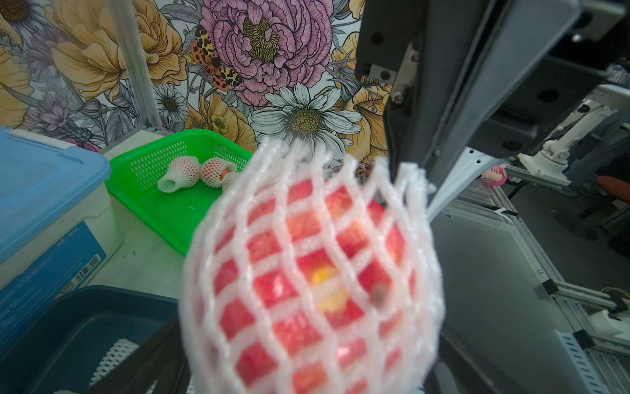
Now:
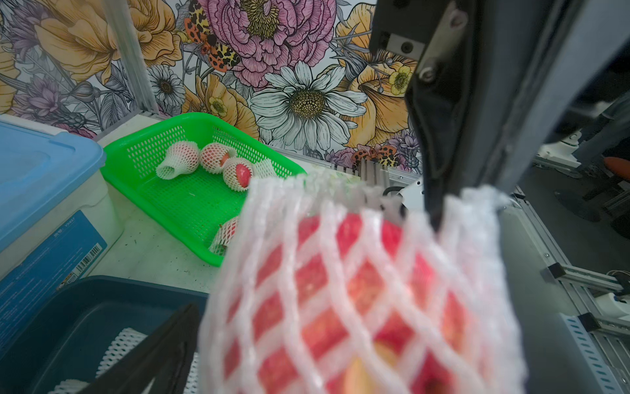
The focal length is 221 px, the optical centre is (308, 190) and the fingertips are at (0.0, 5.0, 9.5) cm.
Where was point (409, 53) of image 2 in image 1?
[387, 79]
